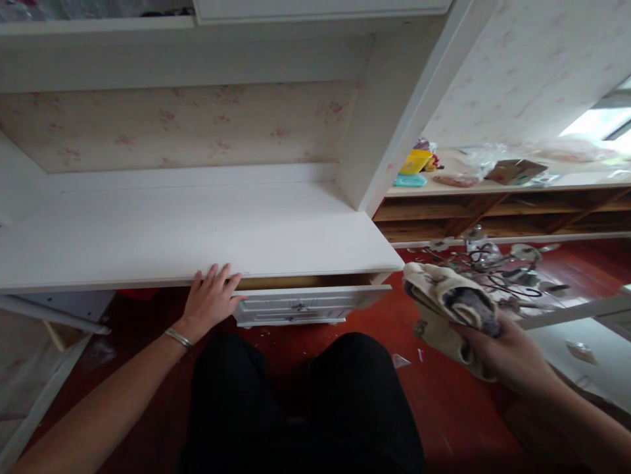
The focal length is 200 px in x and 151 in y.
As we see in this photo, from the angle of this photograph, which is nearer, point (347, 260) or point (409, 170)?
point (347, 260)

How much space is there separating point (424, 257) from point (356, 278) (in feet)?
4.107

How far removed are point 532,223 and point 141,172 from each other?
264.8cm

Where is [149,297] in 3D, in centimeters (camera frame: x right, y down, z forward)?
(-100.6, 49.0, 105.6)

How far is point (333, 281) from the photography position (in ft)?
2.046

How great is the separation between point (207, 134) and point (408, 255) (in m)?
1.640

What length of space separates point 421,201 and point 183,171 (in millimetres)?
1301

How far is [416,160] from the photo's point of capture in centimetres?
117.1

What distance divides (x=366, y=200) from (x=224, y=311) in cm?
57.0

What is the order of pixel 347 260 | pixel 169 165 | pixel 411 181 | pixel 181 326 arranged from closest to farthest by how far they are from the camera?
pixel 181 326
pixel 347 260
pixel 169 165
pixel 411 181

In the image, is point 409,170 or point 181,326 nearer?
point 181,326

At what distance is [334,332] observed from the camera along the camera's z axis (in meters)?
1.191

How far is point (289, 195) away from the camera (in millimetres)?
793

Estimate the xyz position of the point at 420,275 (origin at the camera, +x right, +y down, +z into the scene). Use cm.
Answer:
(16.3, 8.3, 37.8)

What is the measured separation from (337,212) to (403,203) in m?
0.755

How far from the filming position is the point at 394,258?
586 mm

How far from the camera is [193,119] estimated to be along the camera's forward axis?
59.1cm

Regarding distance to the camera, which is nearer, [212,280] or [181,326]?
[181,326]

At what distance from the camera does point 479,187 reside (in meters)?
1.374

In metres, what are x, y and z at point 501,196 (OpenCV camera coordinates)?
(1.089, -0.325, 1.515)

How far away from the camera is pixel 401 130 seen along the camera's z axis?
50.9cm

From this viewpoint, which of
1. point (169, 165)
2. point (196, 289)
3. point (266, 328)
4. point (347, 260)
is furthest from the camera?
point (266, 328)

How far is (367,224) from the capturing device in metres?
0.689
